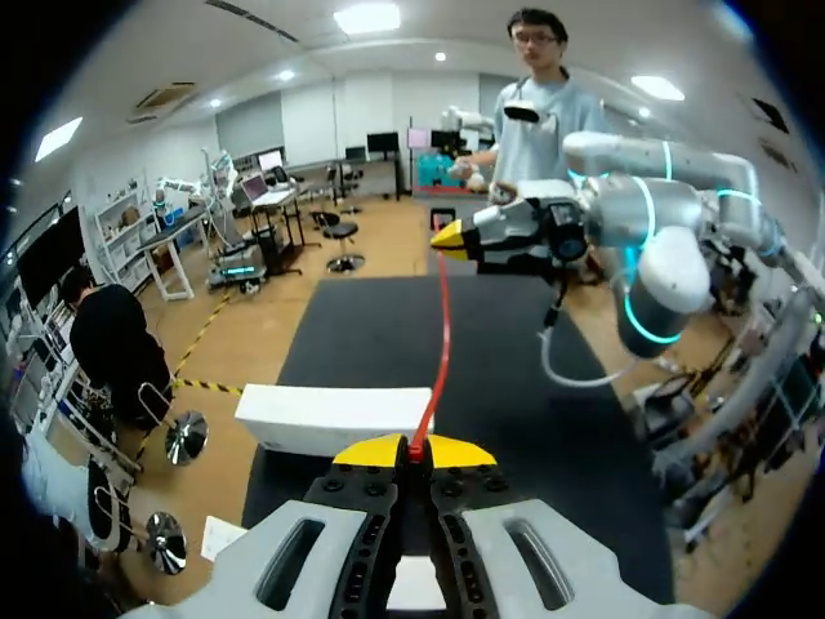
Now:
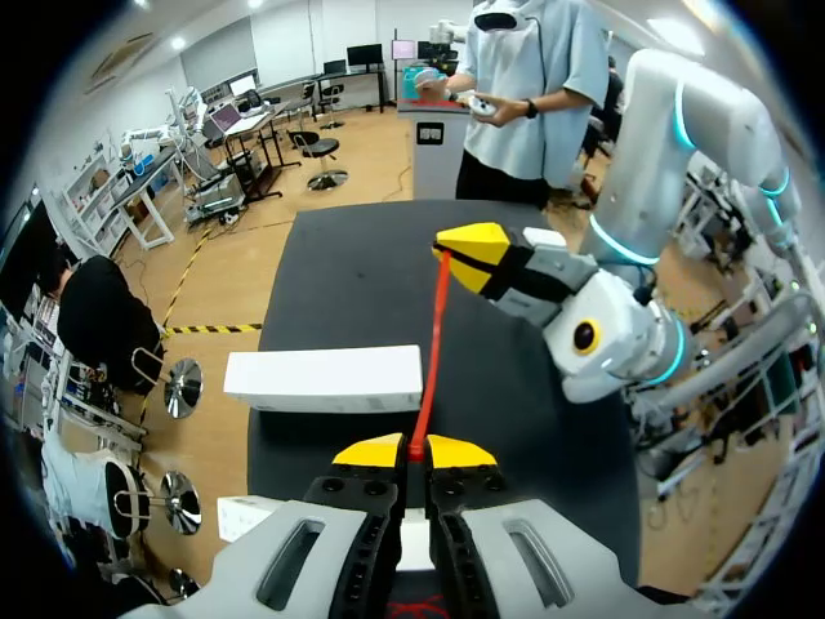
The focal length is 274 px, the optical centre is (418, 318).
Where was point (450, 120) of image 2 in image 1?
[461, 206]
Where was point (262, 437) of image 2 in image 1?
[265, 475]
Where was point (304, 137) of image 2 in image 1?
[326, 218]
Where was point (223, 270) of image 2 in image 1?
[240, 335]
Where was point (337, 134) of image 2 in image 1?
[356, 219]
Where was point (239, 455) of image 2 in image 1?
[235, 513]
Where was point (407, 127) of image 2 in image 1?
[422, 215]
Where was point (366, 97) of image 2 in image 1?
[384, 185]
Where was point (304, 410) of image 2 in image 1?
[312, 452]
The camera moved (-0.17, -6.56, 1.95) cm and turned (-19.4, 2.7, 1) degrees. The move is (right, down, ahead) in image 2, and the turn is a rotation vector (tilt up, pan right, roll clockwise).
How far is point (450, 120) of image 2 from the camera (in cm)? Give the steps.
In image 1: (461, 206)
Lens distortion: too large to triangulate
Depth by eye ≈ 124.7 cm
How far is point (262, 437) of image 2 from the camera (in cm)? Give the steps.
In image 1: (265, 475)
Lens distortion: too large to triangulate
Depth by eye ≈ 36.9 cm
